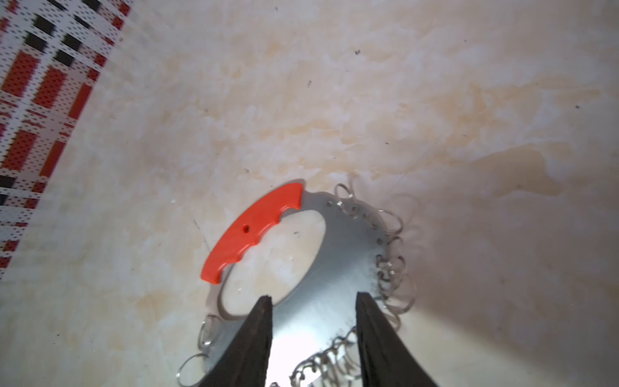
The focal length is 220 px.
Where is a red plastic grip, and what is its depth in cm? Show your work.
Position in the image: (261, 216)
Edge pixels: (200, 276), (300, 183)
Size in pixels = sqrt((300 - 200)^2 + (276 - 183)^2) = 137 px
Real size ≈ 12.1 cm
Depth = focal length * real size / size in pixels = 220 * 12.1 / 137 = 19.4 cm
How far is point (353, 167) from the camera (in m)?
0.166
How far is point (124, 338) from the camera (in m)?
0.221
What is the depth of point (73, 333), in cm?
25.5
